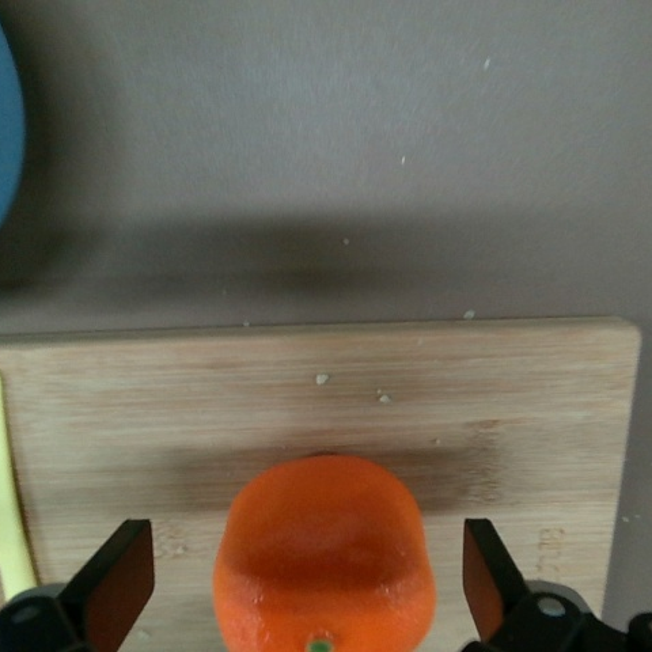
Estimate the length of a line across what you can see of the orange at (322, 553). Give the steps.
Actual span ≈ 6.6 cm
Endpoints: (218, 553), (427, 553)
Span in the image = 427 − 218 = 209 px
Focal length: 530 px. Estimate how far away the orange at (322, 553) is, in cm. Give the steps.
Depth = focal length × actual span / span in the image = 530 × 6.6 / 209 = 16.7 cm
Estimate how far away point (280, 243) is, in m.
0.189
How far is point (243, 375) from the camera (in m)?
0.190
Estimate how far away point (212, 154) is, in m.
0.180
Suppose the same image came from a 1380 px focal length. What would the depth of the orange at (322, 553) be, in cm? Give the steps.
Depth = focal length × actual span / span in the image = 1380 × 6.6 / 209 = 43.6 cm
